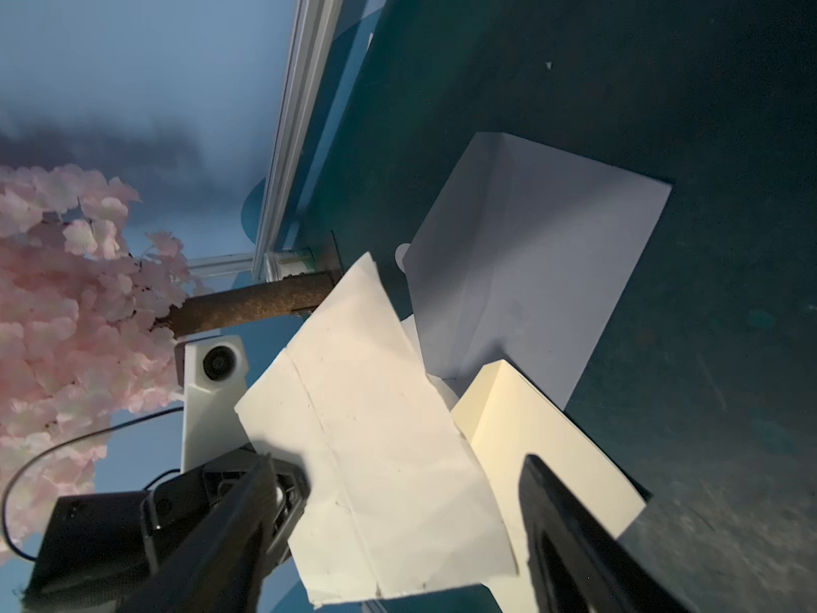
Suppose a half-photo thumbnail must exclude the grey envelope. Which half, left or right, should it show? left
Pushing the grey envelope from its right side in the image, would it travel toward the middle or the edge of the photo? the middle
